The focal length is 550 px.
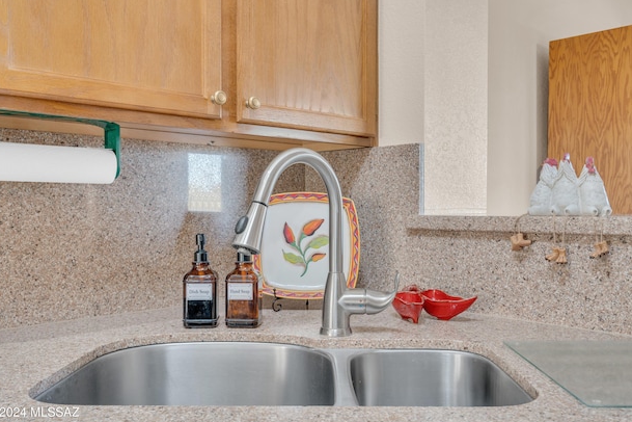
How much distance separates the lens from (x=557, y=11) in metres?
2.02

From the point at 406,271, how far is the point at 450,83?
544 millimetres

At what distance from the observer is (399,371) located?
1.07 meters

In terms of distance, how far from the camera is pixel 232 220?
1548mm

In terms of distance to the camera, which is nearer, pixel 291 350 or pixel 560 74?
pixel 291 350

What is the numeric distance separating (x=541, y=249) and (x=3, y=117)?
111cm

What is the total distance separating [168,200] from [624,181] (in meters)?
1.49

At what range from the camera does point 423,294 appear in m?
1.30

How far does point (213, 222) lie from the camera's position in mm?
1506

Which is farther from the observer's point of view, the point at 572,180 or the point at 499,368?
the point at 572,180

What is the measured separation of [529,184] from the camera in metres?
1.93

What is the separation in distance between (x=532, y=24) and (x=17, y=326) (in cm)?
185

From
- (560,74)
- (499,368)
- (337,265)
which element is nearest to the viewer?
(499,368)

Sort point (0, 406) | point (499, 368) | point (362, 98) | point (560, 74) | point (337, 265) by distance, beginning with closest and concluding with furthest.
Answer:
point (0, 406) → point (499, 368) → point (337, 265) → point (362, 98) → point (560, 74)

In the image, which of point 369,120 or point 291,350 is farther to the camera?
point 369,120

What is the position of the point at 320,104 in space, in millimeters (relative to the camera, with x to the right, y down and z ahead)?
(10, -256, 1310)

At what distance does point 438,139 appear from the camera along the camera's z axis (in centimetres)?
148

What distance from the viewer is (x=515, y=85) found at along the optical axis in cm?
189

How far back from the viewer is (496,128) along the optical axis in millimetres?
1830

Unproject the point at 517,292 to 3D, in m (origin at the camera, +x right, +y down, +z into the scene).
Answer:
(0.45, 0.18, 1.22)

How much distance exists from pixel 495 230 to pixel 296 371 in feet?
1.80

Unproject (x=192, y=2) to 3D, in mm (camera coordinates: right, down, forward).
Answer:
(-248, -418, 1097)

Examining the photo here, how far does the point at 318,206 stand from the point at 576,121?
1.04 m
